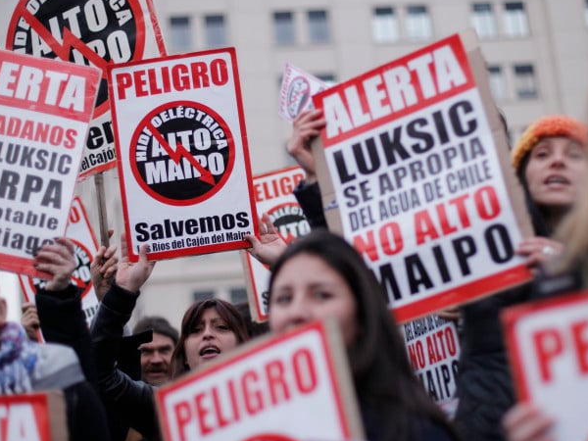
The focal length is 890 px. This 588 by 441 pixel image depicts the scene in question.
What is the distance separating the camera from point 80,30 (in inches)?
222

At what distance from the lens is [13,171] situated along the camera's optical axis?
13.8 feet

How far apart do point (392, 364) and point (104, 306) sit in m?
2.11

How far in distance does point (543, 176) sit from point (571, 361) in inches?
65.3

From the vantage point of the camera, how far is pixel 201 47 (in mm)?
31573

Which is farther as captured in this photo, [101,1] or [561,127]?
[101,1]

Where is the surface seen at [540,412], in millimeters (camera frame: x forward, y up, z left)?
(2032, -444, -571)

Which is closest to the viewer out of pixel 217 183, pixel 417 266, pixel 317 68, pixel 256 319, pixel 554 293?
pixel 554 293

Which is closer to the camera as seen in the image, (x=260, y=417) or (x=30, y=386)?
(x=260, y=417)

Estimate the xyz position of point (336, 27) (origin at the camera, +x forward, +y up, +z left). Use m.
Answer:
(31.55, 6.87, -1.52)

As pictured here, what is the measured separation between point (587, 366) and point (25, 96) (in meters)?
3.23

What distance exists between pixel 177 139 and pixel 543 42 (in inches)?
1099

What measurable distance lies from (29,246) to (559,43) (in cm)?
2790

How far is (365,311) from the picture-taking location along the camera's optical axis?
9.25 feet

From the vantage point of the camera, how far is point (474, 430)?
3.16 meters

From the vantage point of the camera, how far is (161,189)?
16.4 ft

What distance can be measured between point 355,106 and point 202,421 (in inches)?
65.8

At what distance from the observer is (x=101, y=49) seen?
5.60 meters

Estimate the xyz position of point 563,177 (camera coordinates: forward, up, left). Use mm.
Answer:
(3544, 173, -1088)

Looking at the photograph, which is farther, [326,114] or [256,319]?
[256,319]

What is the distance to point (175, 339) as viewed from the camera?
6.20m

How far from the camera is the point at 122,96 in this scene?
5.15 metres

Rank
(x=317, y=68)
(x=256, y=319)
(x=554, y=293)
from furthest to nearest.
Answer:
(x=317, y=68), (x=256, y=319), (x=554, y=293)
